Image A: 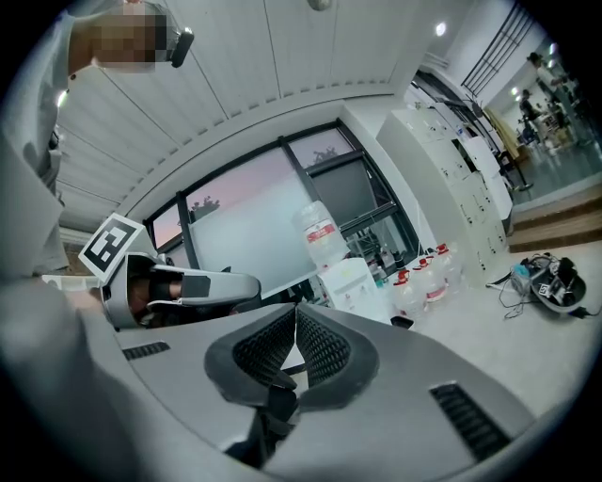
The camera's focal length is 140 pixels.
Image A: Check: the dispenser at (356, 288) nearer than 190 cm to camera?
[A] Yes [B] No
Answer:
A
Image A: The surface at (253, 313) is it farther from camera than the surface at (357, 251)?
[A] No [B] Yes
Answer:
A
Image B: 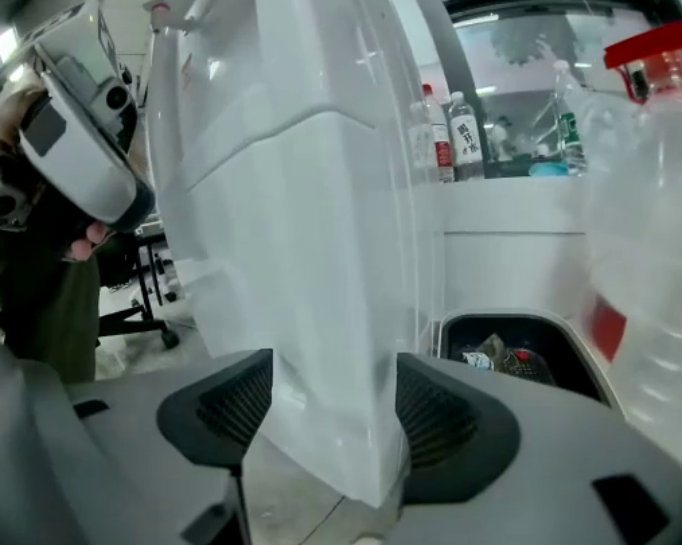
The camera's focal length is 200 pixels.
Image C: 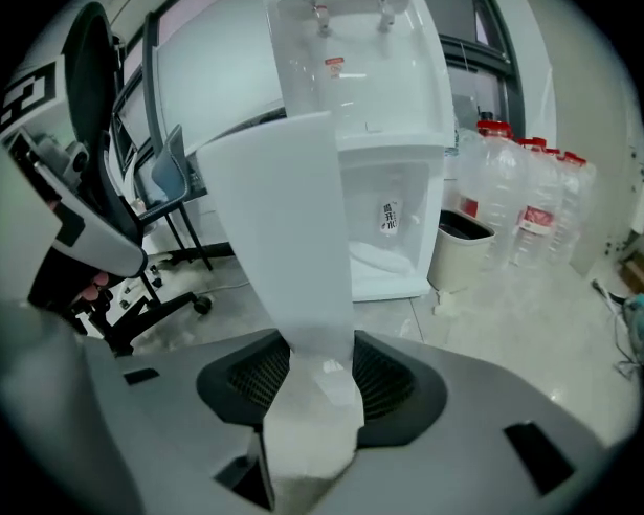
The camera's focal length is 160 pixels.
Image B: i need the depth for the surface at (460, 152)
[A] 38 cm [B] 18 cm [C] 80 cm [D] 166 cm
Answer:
A
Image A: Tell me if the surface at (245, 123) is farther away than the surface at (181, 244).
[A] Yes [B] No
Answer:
B
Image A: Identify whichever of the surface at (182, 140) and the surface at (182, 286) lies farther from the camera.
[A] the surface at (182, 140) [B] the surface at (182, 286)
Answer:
A
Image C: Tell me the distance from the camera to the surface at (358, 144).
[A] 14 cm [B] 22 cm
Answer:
B
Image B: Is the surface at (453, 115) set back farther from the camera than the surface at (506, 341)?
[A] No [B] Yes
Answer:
B
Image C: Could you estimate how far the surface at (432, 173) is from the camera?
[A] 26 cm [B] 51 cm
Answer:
A
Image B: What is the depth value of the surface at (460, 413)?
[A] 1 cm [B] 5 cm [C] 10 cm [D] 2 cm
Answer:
B
